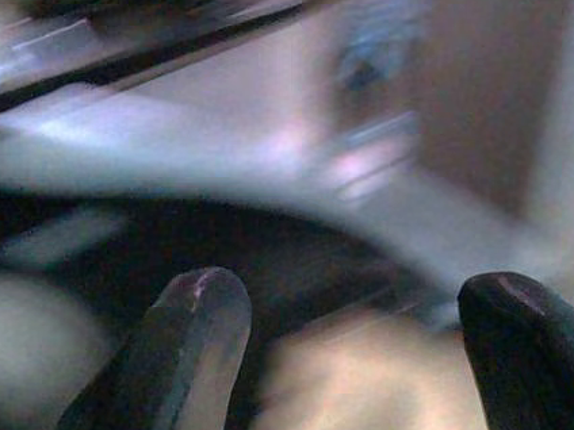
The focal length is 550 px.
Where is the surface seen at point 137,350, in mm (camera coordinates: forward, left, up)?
(71, 19, -18)

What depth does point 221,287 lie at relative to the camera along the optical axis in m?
0.091

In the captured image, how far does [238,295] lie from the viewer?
0.318 feet

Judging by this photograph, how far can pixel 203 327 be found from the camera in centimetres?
7.8

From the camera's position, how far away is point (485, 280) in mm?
94

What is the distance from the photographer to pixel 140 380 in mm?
66

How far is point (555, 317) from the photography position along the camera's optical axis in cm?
7.5

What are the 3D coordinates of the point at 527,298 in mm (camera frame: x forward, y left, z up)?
(83, -37, -13)

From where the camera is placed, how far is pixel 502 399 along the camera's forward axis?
79 millimetres

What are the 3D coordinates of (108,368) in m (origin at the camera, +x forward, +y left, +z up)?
(0.068, 0.022, -0.019)

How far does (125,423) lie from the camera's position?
2.45 inches

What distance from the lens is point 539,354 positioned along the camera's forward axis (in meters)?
0.070
